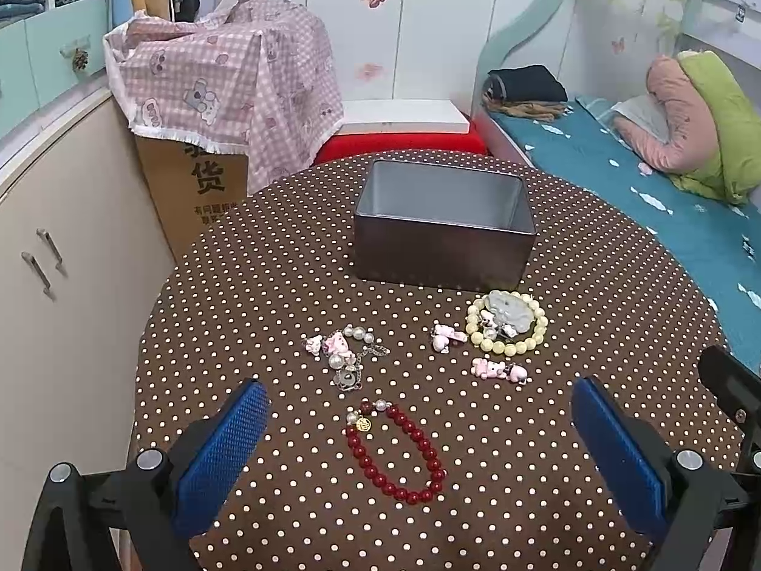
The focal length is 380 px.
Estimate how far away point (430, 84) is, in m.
1.605
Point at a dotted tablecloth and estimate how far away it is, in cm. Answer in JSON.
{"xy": [483, 567], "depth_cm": 17.1}
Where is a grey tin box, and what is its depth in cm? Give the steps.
Pixel: (443, 226)
Opposite edges: (353, 217), (536, 236)
Apparent span = sqrt((536 - 353)^2 + (236 - 217)^2) = 184 px
Actual span: about 14.6 cm
Distance = focal length * actual span / apparent span = 380 * 14.6 / 184 = 30.2 cm
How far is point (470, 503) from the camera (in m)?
0.202
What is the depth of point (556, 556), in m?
0.175
